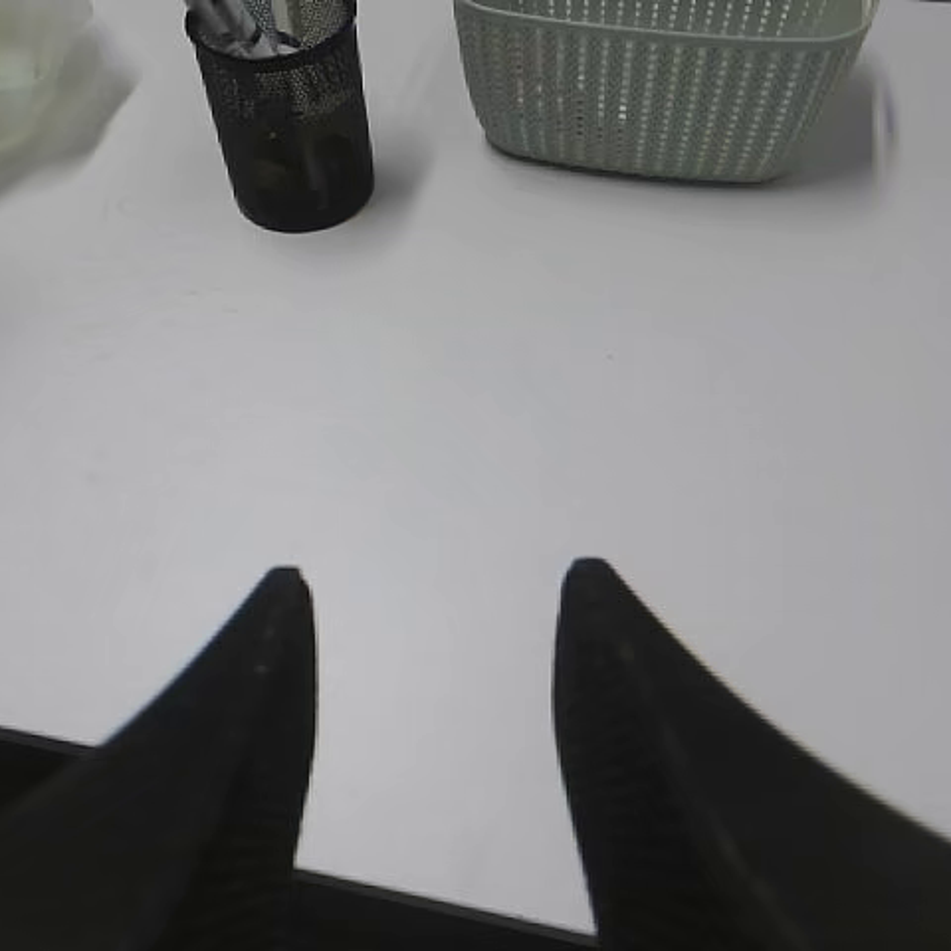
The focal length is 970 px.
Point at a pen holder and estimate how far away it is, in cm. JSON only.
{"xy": [292, 123], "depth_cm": 45.7}
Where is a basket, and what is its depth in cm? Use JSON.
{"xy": [706, 90], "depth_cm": 46.0}
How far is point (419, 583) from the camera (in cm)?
36.9
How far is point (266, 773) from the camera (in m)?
0.09
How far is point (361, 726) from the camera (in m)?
0.34
